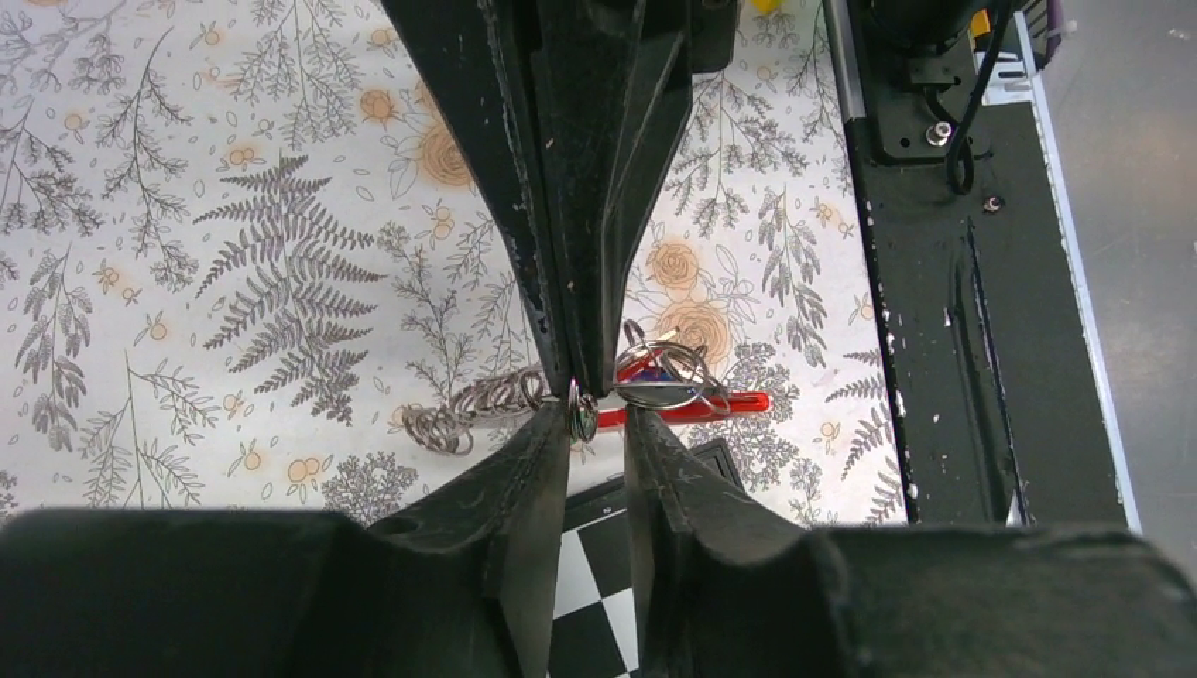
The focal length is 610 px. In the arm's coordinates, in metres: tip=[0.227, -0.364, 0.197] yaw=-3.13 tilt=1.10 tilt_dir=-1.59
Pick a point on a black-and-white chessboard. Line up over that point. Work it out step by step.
Black-and-white chessboard: pixel (592, 650)
Spot straight below the gripper: (579, 457)
Offset right in the image ≈ 0.006 m
Offset up in the image ≈ -0.092 m
Image right, in the arm's axes = (cos(yaw), sin(yaw)) = (cos(-3.13), sin(-3.13)) = (-1.000, -0.012)
Image up, in the arm's axes = (-sin(yaw), cos(yaw)) = (0.012, -1.000)
Move = offset right * image right + offset up * image up = 0.006 * (-1.000, -0.012) + (-0.092) * (0.012, -1.000) = (-0.007, 0.092) m
Target = tip + move = (0.227, -0.364) + (-0.007, 0.092) = (0.220, -0.272) m
Distance to move = sqrt((-0.007)^2 + 0.092^2) = 0.092 m
Lined up to begin with (within 0.02 m)? 0.092 >= 0.02, so no
